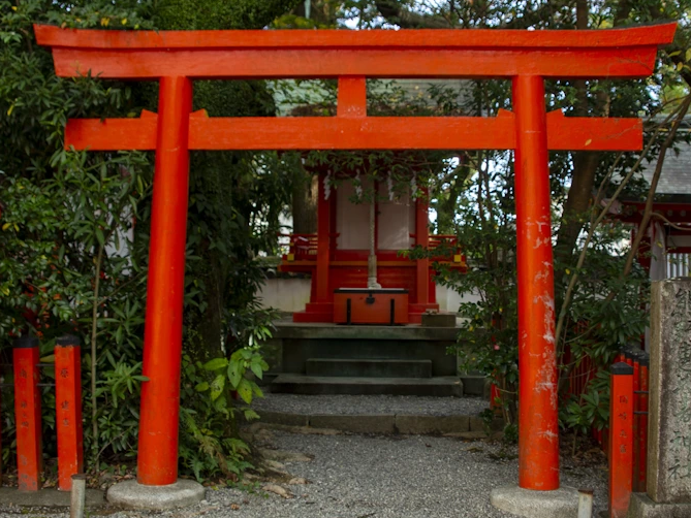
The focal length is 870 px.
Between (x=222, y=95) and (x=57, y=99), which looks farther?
(x=222, y=95)

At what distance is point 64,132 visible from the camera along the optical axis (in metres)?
5.89

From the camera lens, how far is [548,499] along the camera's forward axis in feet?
18.1

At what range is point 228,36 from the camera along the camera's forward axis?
573cm

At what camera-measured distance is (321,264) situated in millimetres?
13750

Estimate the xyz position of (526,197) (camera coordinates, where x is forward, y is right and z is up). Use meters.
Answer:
(5.75, 1.21, 0.41)

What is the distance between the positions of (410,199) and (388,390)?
148 inches

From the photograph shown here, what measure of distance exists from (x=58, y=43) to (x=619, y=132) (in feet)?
12.4

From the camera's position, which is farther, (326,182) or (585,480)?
(326,182)

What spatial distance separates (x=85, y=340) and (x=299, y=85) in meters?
7.55

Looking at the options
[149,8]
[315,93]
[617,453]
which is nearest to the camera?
[617,453]

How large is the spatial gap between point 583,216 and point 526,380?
75.7 inches

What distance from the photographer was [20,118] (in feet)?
19.8

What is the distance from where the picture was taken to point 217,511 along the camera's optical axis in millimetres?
5683

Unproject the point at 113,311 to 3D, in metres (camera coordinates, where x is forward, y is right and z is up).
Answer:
(6.13, -1.63, -0.36)

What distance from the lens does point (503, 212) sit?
749 cm

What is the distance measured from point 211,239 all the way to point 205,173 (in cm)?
53

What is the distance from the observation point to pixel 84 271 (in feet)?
20.4

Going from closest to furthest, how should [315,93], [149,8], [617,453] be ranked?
1. [617,453]
2. [149,8]
3. [315,93]

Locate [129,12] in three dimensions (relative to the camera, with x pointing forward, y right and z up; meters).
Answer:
(6.03, -1.49, 1.70)

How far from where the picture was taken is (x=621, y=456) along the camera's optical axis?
5405 millimetres

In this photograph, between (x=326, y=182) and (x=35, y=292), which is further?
(x=326, y=182)

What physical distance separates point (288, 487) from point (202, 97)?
3.10 m
